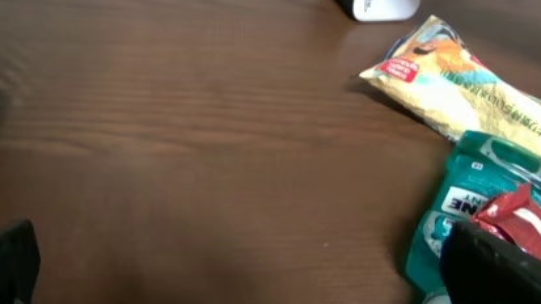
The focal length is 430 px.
how far left or right do the fingers have to go to be in line with the teal pack
Reply in plain English. Answer: In the left-right direction, the teal pack is displaced from the claw by 16.9 centimeters to the right.
What direction, left or right, puts the gripper in line with the snack bag at 431,74? Reply in plain English. Answer: Aligning the TCP with the snack bag at 431,74 requires a shift to the right.
What distance along the pointing axis separates the jaws from the teal pack? Reply in plain English. Answer: The remaining forward travel before the fingers are even with the teal pack is 16.0 centimeters.
Would moving the gripper 10 centimeters in its pointing direction leave it still before the snack bag at 431,74? Answer: Yes.
